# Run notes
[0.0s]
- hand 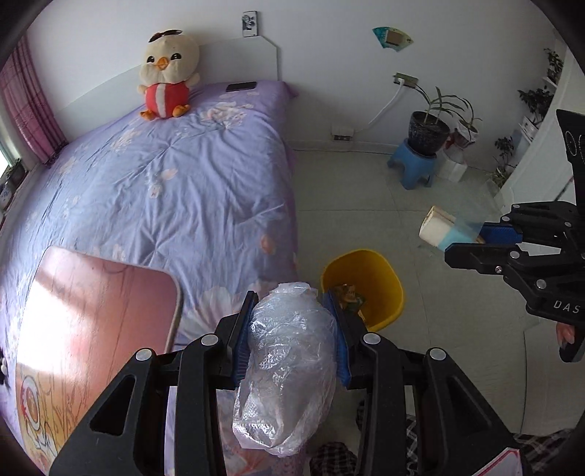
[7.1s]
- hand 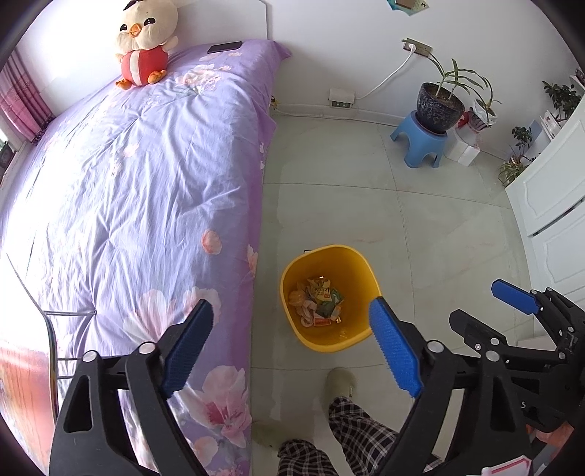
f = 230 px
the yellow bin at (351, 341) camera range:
42.4 cm
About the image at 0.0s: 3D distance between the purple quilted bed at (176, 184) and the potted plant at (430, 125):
128.8 cm
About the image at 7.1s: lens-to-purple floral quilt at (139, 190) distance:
44.6 cm
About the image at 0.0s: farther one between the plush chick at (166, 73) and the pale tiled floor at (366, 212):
The pale tiled floor
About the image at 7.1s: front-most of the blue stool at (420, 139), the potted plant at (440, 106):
The potted plant
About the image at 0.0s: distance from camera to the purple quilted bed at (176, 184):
63.1 cm
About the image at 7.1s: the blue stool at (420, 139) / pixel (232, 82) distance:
92.7 cm
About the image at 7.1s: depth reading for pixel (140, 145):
51.9 cm
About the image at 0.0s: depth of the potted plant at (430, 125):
96.8 cm
